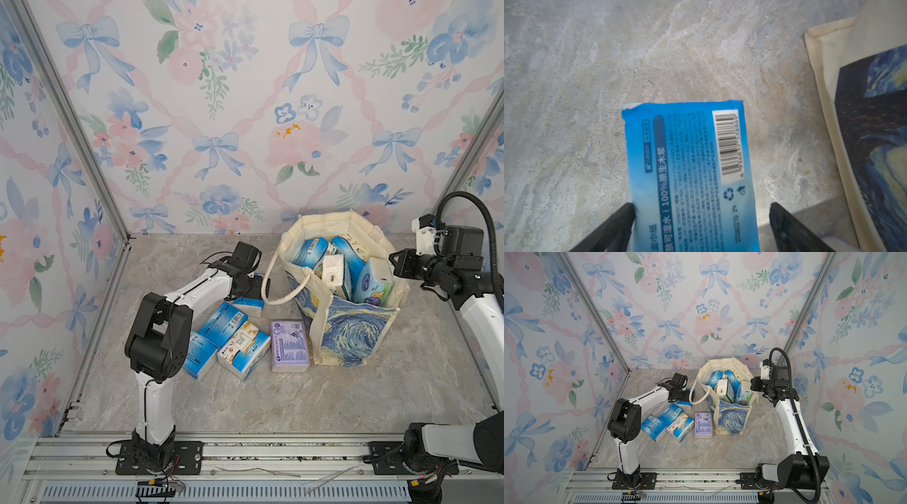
I'm teleoperating. How do I nudge the gripper in its own frame to get to the blue pack seen at (689, 163)?
Options: left: 0.3 inches, down: 1.2 inches, forward: 0.3 inches | left: 0.3 inches, up: 1.2 inches, forward: 0.3 inches
left: 0.3 inches, up: 1.2 inches, forward: 0.3 inches
